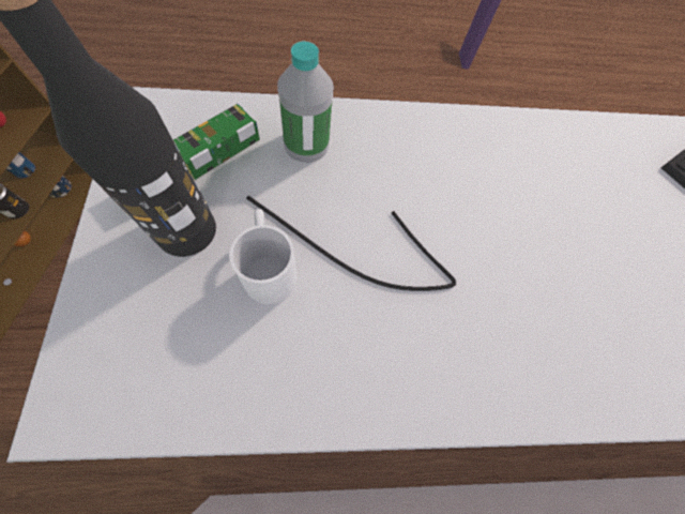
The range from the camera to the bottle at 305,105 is 40.9 cm.
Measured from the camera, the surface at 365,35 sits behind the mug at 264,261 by 152.6 cm.
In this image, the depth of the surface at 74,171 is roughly 147.3 cm.
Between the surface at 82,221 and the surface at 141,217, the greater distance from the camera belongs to the surface at 82,221.
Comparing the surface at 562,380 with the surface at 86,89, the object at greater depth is the surface at 562,380.
